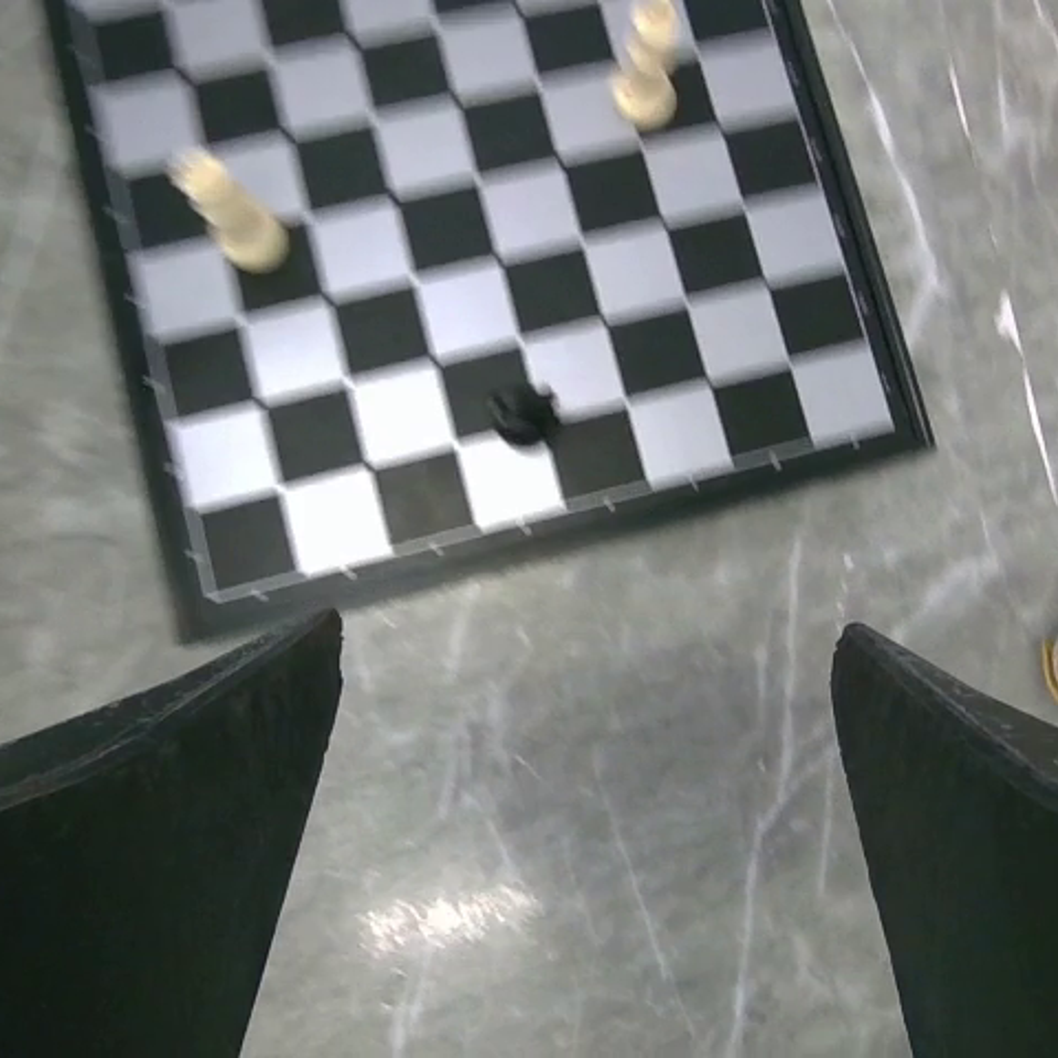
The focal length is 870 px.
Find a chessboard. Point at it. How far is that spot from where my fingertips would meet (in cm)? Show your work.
Where the fingertips would meet: pixel (584, 637), depth: about 14.9 cm
Chessboard: pixel (497, 236), depth: about 35.9 cm
Ahead = object depth - fingertip depth = 35.9 - 14.9 = 21.0 cm
Right of the fingertips: about -4.5 cm
Down from the fingertips: about -14.2 cm
Distance = sqrt(ahead^2 + right^2 + down^2) = sqrt(21.0^2 + (-4.5)^2 + (-14.2)^2) = 25.7 cm
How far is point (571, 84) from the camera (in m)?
0.368
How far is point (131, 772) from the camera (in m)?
0.086
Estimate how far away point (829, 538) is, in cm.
37.8
